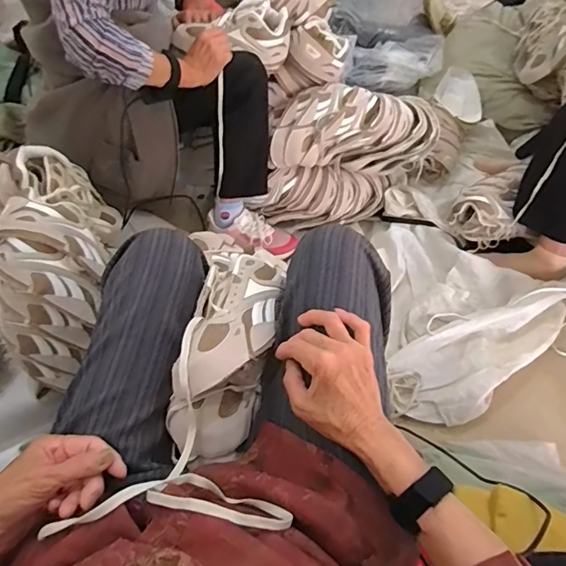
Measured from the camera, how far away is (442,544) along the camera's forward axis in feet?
1.171

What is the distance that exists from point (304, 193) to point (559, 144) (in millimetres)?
531

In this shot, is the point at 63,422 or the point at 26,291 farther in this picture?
the point at 26,291

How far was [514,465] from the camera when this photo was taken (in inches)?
28.06

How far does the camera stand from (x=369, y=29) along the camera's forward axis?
152.9cm

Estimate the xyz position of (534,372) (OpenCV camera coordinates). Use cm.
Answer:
(51.2, 18.2, 91.5)

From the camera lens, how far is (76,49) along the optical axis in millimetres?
672

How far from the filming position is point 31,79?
108.4 centimetres

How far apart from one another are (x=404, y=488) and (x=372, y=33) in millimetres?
1545

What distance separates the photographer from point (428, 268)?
41.52 inches

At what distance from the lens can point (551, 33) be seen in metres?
1.181

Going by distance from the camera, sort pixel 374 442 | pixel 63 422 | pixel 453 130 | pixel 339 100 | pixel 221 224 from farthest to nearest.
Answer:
pixel 453 130 → pixel 221 224 → pixel 339 100 → pixel 63 422 → pixel 374 442

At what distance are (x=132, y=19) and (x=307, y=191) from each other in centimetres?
48.9

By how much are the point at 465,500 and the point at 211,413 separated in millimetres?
351

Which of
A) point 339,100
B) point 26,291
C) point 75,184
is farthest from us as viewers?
point 339,100

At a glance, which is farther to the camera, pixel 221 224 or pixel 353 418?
pixel 221 224

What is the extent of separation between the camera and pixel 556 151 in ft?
2.957

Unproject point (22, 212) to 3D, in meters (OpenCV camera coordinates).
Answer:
(-0.375, -0.102, 0.646)

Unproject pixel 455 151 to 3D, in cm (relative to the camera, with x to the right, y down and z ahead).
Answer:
(46.8, -35.8, 122.2)

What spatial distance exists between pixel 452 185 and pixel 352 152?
0.372 meters

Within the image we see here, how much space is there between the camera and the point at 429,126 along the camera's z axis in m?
1.035

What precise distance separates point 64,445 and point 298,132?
77.6 cm
